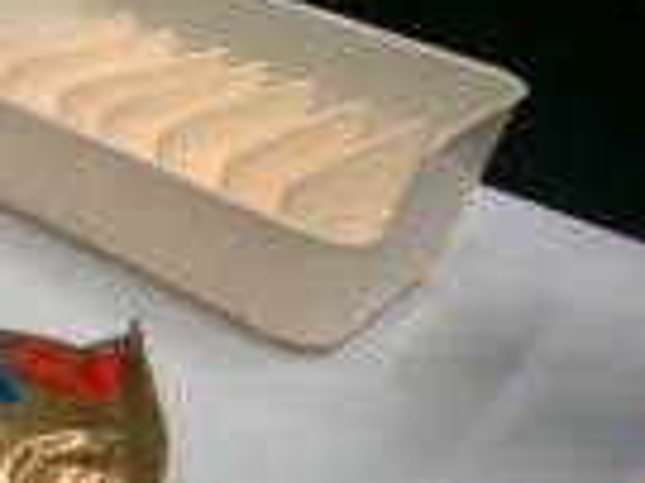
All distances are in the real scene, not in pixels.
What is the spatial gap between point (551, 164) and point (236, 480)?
0.821m

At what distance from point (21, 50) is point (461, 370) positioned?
0.737ft

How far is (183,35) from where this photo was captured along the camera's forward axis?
0.507 metres

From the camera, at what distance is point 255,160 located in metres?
0.389

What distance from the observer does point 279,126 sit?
45.4cm

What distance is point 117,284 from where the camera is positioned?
39.4 centimetres

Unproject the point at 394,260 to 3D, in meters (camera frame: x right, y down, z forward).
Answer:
(0.024, 0.007, 0.396)

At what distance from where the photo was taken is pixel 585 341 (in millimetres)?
471

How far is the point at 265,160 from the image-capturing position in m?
0.395

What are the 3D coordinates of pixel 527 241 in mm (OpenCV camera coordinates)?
(99, 1, 561)

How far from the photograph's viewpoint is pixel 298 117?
0.470 m

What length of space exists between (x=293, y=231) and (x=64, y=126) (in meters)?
0.100

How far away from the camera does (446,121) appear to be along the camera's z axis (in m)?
0.469

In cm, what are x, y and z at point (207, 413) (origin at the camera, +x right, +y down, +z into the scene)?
(-3.8, 5.6, 33.6)

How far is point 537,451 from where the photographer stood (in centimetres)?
37.6

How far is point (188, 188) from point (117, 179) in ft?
0.108
